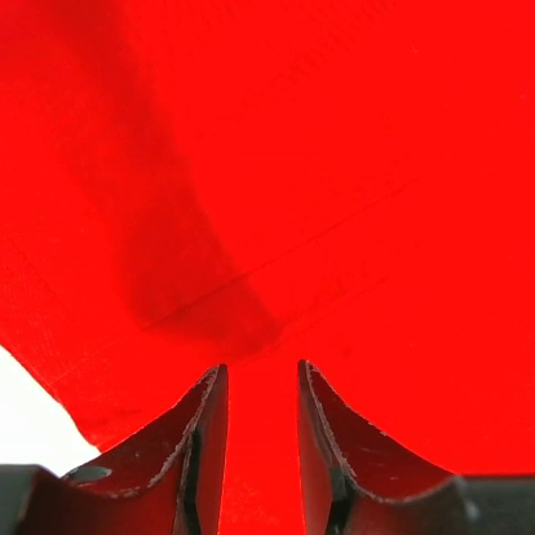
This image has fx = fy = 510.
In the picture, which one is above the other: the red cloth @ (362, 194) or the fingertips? The red cloth @ (362, 194)
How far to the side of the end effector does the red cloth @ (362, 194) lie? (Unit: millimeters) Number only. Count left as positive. -30
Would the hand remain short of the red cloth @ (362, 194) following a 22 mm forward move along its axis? Yep
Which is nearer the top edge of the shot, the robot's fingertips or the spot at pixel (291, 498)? The robot's fingertips
